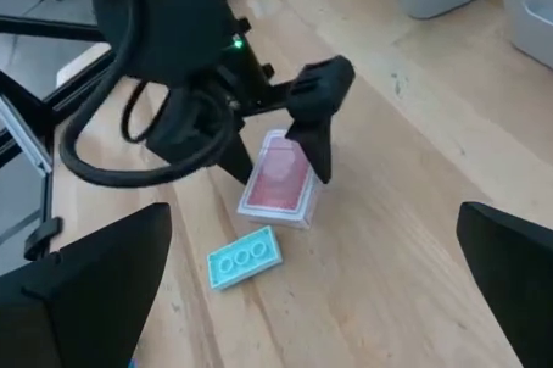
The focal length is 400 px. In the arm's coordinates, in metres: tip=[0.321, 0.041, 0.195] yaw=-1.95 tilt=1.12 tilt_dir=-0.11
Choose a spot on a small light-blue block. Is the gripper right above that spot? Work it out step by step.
Small light-blue block: pixel (243, 258)
Where the gripper would land: (449, 360)
Error right in the picture ~ -0.144 m
Error up in the picture ~ 0.090 m
Picture right, in the arm's axes = (cos(yaw), sin(yaw)) = (cos(-1.95), sin(-1.95)) = (-0.370, -0.929)
Picture up, in the arm's axes = (-sin(yaw), cos(yaw)) = (0.929, -0.370)
Move = error right * picture right + error up * picture up = -0.144 * (-0.370, -0.929) + 0.090 * (0.929, -0.370) = (0.137, 0.100) m
New position = tip + move = (0.321, 0.041) + (0.137, 0.100) = (0.458, 0.141) m
Distance to move = sqrt(0.137**2 + 0.100**2) = 0.170 m
Lined up (within 0.02 m)? 0.170 >= 0.02, so no
